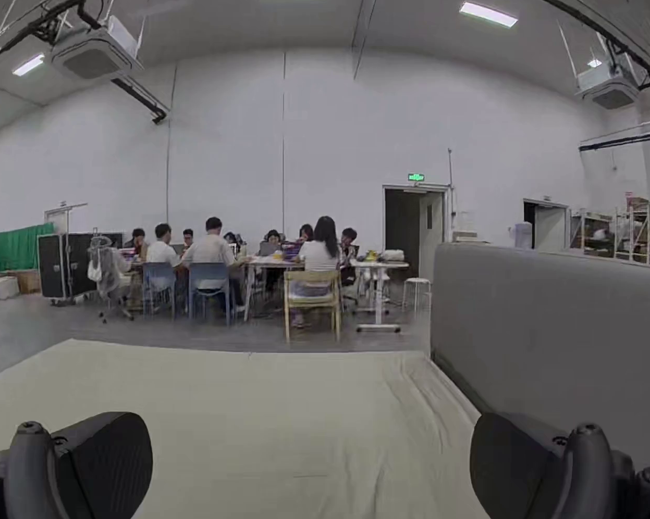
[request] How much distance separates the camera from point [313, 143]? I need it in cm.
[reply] Looks like 579.0cm.
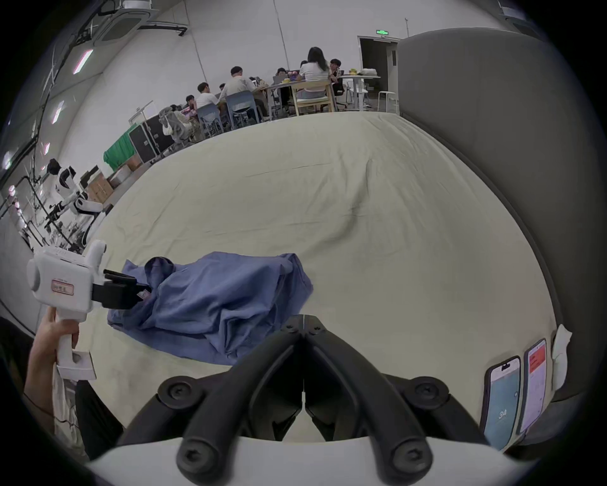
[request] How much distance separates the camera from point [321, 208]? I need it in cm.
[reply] Looks like 33.8cm.
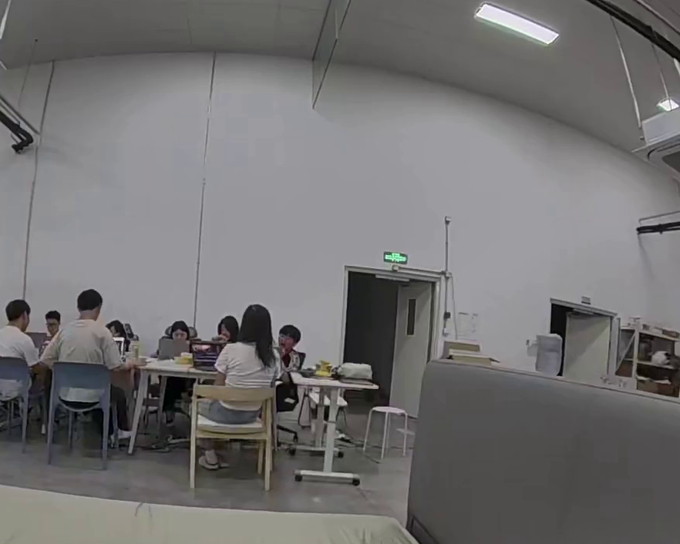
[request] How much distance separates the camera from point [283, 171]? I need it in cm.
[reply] Looks like 621.8cm.
